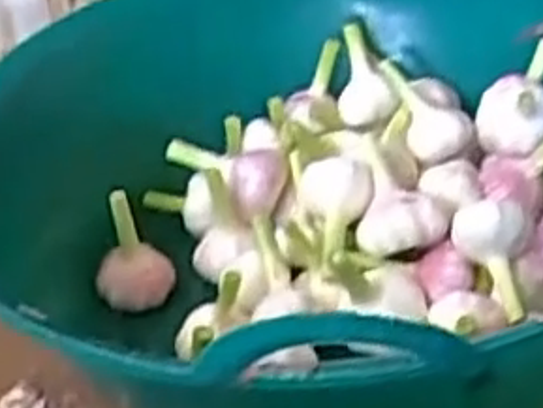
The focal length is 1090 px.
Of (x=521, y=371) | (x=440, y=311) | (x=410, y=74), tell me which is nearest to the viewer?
(x=521, y=371)

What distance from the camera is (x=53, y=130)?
88.7cm

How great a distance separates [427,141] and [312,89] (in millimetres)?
138

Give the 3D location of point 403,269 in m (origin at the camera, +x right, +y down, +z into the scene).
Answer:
(0.096, 0.048, 0.797)

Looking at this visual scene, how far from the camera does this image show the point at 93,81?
0.898m

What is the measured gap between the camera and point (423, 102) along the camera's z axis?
36.25 inches

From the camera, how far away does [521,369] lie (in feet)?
1.950

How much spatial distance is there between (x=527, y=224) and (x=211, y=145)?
304 millimetres

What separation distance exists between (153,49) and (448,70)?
0.254 m

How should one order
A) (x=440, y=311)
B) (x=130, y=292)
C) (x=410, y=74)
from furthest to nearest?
(x=410, y=74) → (x=130, y=292) → (x=440, y=311)

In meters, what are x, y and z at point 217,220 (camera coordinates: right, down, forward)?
(-0.044, 0.014, 0.891)

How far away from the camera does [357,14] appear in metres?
0.964

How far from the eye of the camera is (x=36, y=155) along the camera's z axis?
0.883 meters

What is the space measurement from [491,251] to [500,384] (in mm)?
179

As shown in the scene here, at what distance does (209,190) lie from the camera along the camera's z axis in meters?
0.881

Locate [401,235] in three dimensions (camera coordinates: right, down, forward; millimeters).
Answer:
(98, 24, 821)

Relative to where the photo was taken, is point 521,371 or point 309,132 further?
point 309,132

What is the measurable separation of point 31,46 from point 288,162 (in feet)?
0.729

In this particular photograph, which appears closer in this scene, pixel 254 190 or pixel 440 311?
pixel 440 311

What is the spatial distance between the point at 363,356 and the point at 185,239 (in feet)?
1.299

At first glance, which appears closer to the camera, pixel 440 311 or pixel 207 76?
pixel 440 311

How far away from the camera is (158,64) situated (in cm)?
92.6

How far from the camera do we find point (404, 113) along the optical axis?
91.5 centimetres
